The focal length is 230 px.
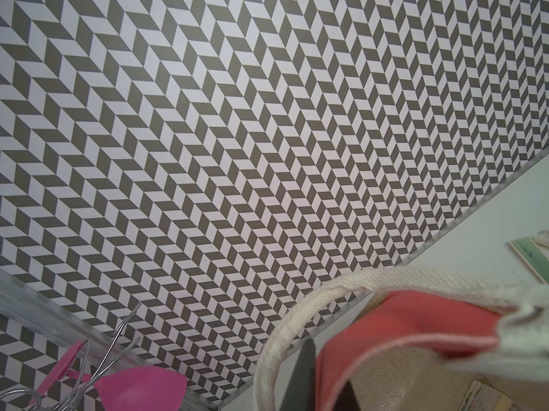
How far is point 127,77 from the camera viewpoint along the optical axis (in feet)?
1.218

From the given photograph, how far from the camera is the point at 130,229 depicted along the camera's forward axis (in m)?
0.428

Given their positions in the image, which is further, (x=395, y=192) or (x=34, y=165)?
(x=395, y=192)

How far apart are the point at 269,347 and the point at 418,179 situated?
52.5 centimetres

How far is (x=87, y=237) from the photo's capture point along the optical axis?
0.421m

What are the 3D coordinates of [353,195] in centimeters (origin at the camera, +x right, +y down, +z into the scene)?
(17.3, -1.9, 47.6)

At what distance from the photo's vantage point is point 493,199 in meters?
0.499

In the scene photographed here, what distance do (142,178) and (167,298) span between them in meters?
0.220

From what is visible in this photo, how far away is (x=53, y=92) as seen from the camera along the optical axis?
36.4 cm

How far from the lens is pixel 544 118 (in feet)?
1.643

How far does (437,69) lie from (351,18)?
0.202m

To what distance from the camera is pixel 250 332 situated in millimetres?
521

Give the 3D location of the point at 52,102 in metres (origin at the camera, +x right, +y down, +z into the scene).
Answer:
(-0.296, -0.129, 0.367)

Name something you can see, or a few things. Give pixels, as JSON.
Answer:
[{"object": "cream handle", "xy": [280, 341]}]

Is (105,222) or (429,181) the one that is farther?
(429,181)

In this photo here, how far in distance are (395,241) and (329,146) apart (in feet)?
0.915

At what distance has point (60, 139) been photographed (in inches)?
14.94

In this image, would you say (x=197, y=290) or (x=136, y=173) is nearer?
(x=136, y=173)
